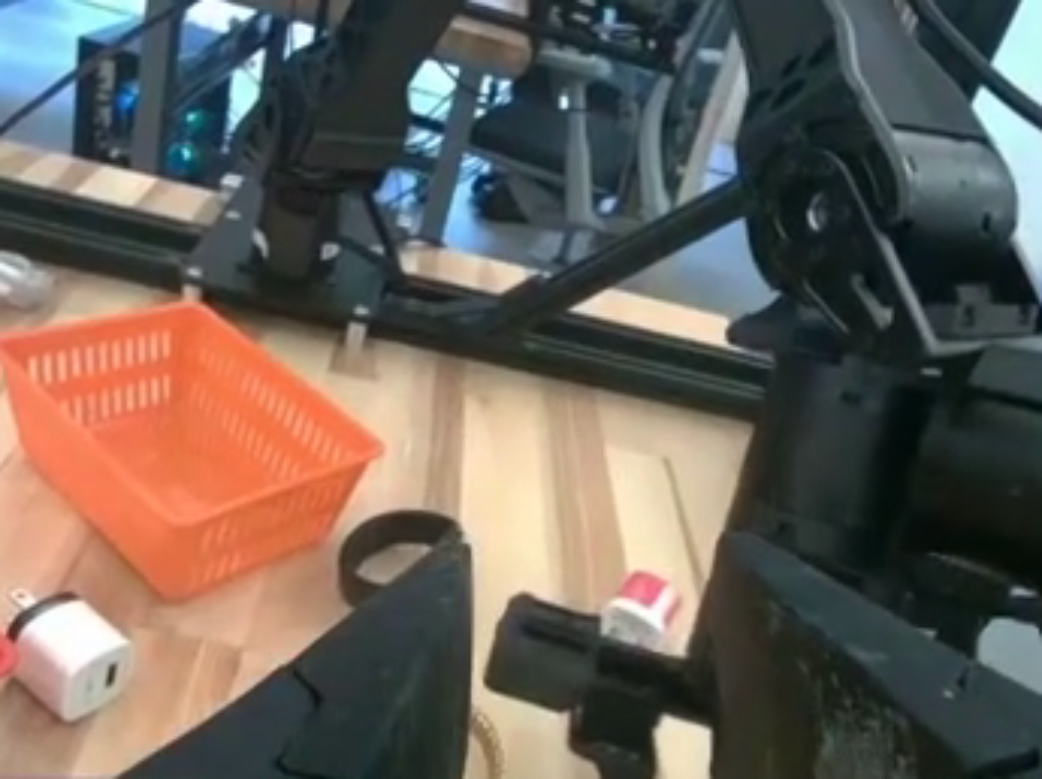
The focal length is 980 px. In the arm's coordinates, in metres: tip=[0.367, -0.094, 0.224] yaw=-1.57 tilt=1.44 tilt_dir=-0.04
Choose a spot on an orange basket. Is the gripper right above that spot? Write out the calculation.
Orange basket: at (185, 436)
Where the gripper would land: below the image
Error right in the image ≈ -0.128 m
Error up in the image ≈ 0.353 m
Image right, in the arm's axes = (cos(yaw), sin(yaw)) = (cos(-1.57), sin(-1.57)) = (0.001, -1.000)
Image up, in the arm's axes = (-sin(yaw), cos(yaw)) = (1.000, 0.001)
Move = error right × image right + error up × image up = -0.128 × (0.001, -1.000) + 0.353 × (1.000, 0.001) = (0.353, 0.128) m
Goal = tip + move = (0.367, -0.094) + (0.353, 0.128) = (0.720, 0.034) m
Distance to move = √(0.353² + 0.128²) = 0.375 m
Lined up (within 0.02 m)? 0.375 ≥ 0.02, so no
